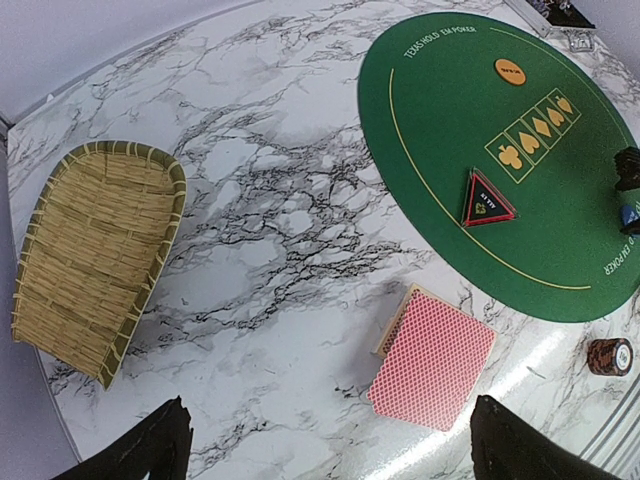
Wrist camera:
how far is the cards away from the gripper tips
approx. 164 mm

